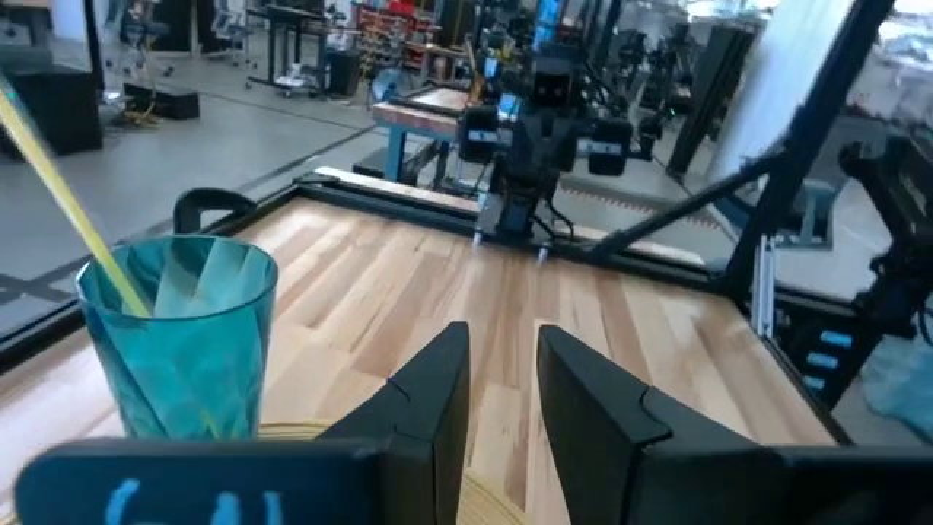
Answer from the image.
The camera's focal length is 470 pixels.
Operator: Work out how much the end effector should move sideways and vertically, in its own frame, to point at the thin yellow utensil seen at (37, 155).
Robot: 21.1 centimetres left, then 3.0 centimetres up
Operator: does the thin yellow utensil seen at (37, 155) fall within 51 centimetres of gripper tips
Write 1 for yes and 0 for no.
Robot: 1
